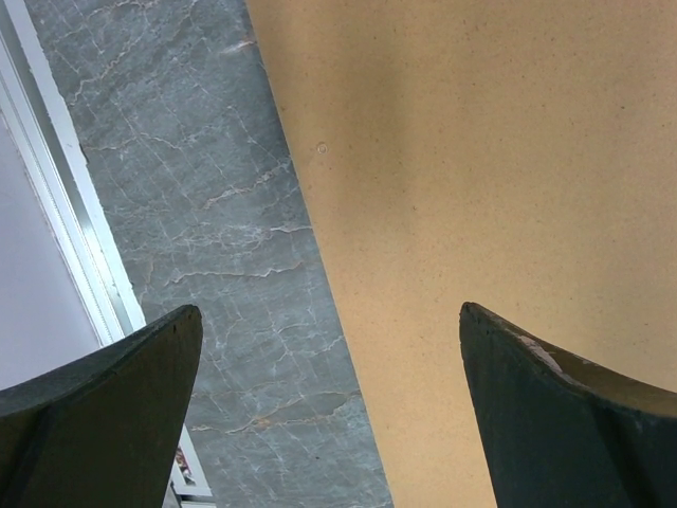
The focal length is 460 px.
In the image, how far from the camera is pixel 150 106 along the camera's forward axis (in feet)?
0.656

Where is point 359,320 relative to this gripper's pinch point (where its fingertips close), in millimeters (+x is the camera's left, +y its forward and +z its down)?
(-13, 73, 13)

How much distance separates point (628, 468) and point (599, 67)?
0.481 feet

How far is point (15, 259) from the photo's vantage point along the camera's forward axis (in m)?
0.272

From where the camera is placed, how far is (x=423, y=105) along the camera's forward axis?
0.583ft

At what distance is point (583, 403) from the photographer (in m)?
0.075

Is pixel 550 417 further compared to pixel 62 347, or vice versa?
pixel 62 347

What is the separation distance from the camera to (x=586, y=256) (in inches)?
7.50

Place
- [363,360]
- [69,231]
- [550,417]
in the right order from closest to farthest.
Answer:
[550,417] < [363,360] < [69,231]

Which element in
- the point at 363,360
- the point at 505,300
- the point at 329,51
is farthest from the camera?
the point at 363,360

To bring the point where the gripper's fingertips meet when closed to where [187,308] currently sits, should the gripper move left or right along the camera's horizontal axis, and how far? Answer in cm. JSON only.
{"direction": "left", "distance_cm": 4.1}

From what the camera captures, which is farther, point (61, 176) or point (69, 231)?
point (69, 231)

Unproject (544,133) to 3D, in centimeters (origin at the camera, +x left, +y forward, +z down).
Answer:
(-7.8, 17.4, -4.6)

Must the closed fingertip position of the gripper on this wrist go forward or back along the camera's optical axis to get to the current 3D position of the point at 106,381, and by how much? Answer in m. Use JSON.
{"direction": "back", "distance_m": 0.063}

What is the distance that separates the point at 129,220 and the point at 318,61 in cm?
12.4

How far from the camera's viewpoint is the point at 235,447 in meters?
0.283

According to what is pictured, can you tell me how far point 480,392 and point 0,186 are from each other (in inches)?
11.28

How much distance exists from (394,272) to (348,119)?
0.071 meters

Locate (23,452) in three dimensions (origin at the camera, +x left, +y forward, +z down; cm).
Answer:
(4.4, 6.3, 2.8)

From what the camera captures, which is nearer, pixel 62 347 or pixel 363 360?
pixel 363 360

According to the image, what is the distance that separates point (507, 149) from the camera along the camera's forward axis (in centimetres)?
17.9

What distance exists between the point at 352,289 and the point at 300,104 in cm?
8.6

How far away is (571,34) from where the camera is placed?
0.522ft

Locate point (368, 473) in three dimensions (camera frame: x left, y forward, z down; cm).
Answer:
(-1.8, 27.1, 13.0)

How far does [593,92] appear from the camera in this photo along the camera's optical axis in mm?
165

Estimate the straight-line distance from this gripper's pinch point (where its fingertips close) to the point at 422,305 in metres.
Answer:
0.078

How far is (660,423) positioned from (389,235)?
0.149 meters
